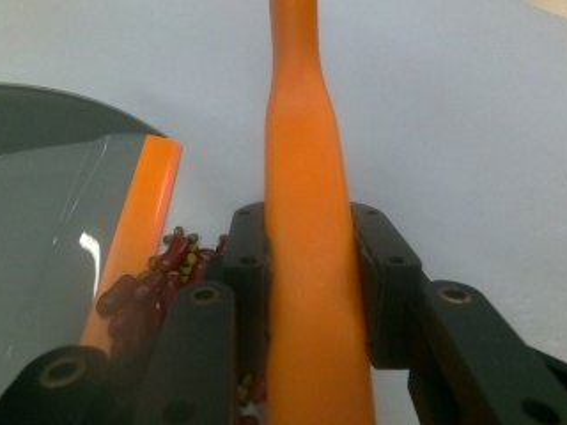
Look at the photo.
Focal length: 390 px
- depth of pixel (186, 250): 15.5 centimetres.
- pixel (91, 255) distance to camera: 15.0 centimetres.
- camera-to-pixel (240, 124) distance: 20.0 centimetres.
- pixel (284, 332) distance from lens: 8.0 centimetres.
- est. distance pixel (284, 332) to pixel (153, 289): 6.9 centimetres.
